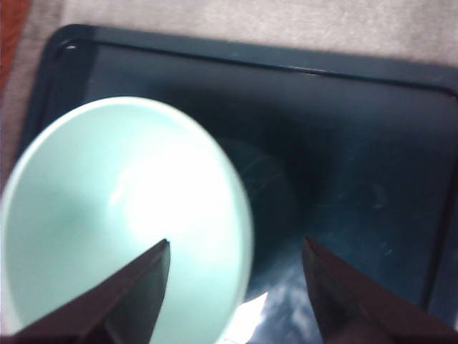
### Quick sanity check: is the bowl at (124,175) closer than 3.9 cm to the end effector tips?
No.

